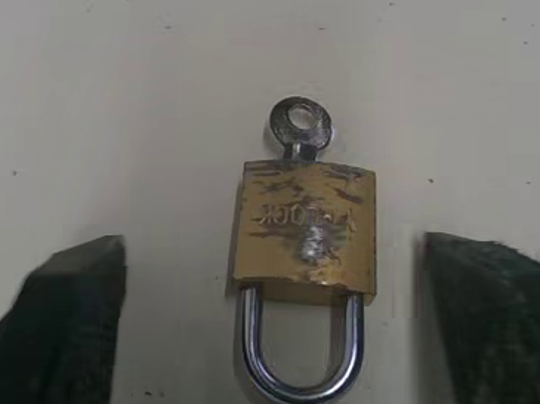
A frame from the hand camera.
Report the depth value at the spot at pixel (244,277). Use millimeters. The range from the camera to the spot at pixel (244,277) is 94 mm.
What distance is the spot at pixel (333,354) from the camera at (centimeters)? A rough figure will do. The estimated depth of the spot at pixel (333,354) from the camera is 10 cm.
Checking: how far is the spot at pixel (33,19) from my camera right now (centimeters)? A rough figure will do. The distance between the lens and the spot at pixel (33,19) is 13 cm.
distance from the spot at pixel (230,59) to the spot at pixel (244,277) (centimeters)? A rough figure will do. The actual distance between the spot at pixel (230,59) and the spot at pixel (244,277) is close to 5 cm.
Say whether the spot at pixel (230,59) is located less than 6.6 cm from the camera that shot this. no
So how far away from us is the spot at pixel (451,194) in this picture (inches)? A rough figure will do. The range from the camera to the spot at pixel (451,194) is 4 in.
